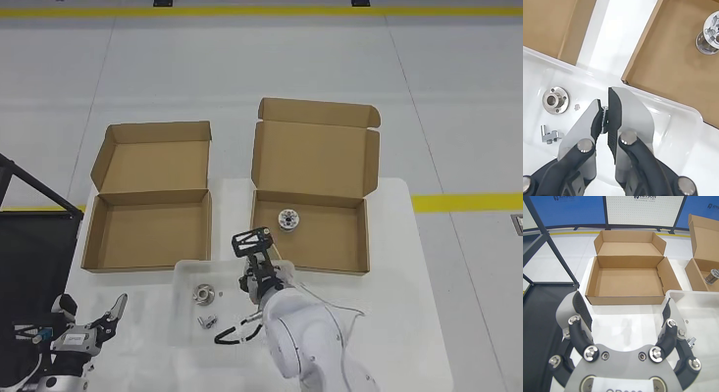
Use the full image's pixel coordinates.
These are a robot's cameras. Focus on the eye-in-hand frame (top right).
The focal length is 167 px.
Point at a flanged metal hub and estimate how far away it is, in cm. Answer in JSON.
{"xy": [554, 100], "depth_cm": 32.8}
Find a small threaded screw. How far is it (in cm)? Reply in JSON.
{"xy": [604, 116], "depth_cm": 12.1}
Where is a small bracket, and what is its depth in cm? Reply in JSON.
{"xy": [548, 136], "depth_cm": 32.5}
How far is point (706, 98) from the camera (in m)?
0.29
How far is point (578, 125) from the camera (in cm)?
10.1
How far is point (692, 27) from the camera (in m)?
0.30
